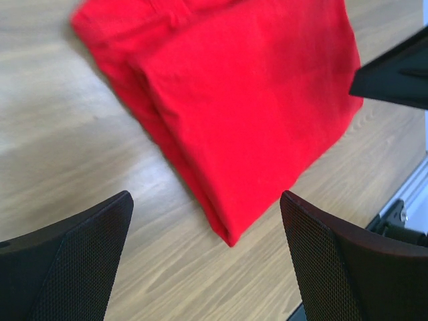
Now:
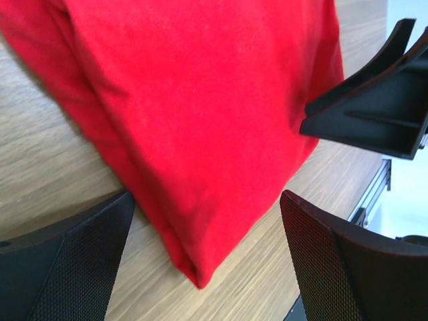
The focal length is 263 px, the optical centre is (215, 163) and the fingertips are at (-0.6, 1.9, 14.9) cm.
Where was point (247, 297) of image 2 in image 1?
[274, 264]
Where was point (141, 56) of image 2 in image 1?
[185, 90]
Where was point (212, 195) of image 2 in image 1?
[237, 179]
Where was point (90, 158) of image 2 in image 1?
[157, 154]
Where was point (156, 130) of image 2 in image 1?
[196, 135]
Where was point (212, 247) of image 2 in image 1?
[238, 216]
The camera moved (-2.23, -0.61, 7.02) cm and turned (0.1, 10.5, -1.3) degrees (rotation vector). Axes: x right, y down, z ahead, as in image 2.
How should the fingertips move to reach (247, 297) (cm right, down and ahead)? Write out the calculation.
Match in image 1: (274, 264)
Lens distortion: small
With the camera's turn undone = (274, 264) rotated by (-0.1, -10.5, 1.3) degrees = (223, 263)
Parallax in y = 263 - 297 = -34 px
Pixels from centre = 263 - 163 = 100 px
Depth = (focal length × move down - pixels from centre × move ahead) / parallax = (263 × (-0.61) - 100 × 7.02) / (-34) = (-160.43 - 702) / (-34) = -862.43 / (-34) = 25.4 cm
Right of the camera = (x - centre x) × depth / focal length = (247 - 215) × 25.4 / 263 = 3.1 cm
Down from the camera = (y - centre y) × depth / focal length = (297 - 163) × 25.4 / 263 = 12.9 cm
From the fingertips = (right, down, depth) - fingertips = (3.1, 12.9, 25.4) - (-0.6, 1.9, 14.9) = (3.7, 11.0, 10.5) cm
Would closing now pinch that exact spot? no
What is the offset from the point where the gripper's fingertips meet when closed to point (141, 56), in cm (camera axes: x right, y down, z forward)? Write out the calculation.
Match in image 1: (185, 90)
Lens distortion: small
With the camera's turn undone = (185, 90) rotated by (-0.1, -10.5, 1.3) degrees = (136, 86)
Parallax in y = 86 - 56 = 30 px
Pixels from centre = 86 - 163 = -77 px
Depth = (focal length × move down - pixels from centre × move ahead) / parallax = (263 × (-0.61) - (-77) × 7.02) / 30 = (-160.43 - (-540.54)) / 30 = 380.11 / 30 = 12.7 cm
Right of the camera = (x - centre x) × depth / focal length = (141 - 215) × 12.7 / 263 = -3.6 cm
Down from the camera = (y - centre y) × depth / focal length = (56 - 163) × 12.7 / 263 = -5.2 cm
From the fingertips = (right, down, depth) - fingertips = (-3.6, -5.2, 12.7) - (-0.6, 1.9, 14.9) = (-3.0, -7.1, -2.2) cm
Would closing now pinch that exact spot? no
